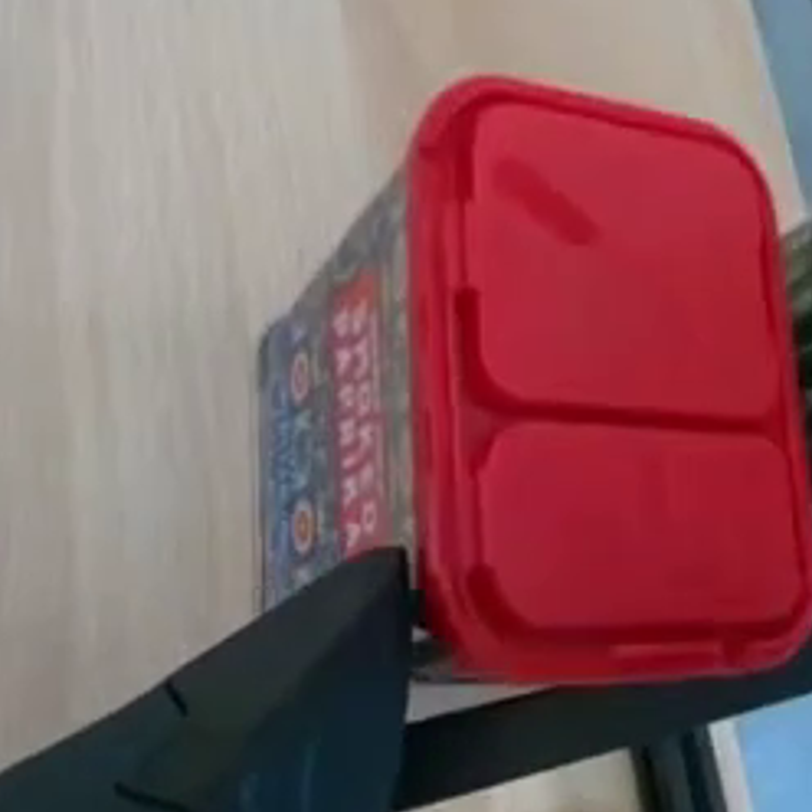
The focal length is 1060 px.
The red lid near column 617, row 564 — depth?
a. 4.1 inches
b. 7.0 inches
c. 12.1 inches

a.

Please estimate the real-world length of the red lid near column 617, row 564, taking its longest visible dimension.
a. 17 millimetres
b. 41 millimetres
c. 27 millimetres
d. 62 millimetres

d.

